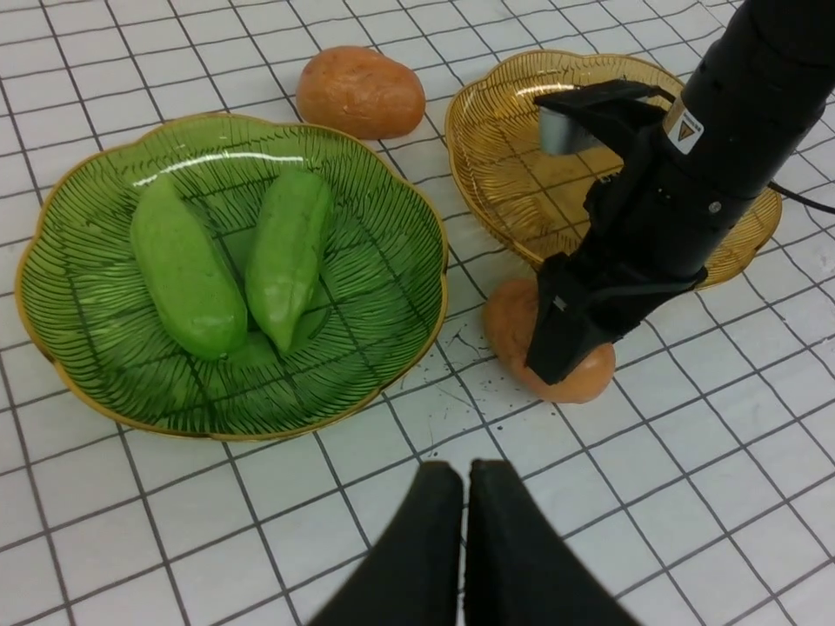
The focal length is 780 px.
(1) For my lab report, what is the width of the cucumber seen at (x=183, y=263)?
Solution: 4.5 centimeters
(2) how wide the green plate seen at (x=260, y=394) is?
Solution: 24.4 centimeters
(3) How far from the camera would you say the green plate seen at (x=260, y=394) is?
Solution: 46.1 centimeters
